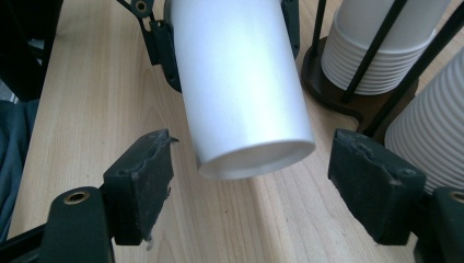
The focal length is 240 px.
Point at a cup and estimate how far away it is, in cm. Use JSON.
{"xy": [246, 99], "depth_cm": 9.9}
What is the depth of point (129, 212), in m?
0.067
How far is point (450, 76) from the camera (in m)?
0.129
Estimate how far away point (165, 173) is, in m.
0.090
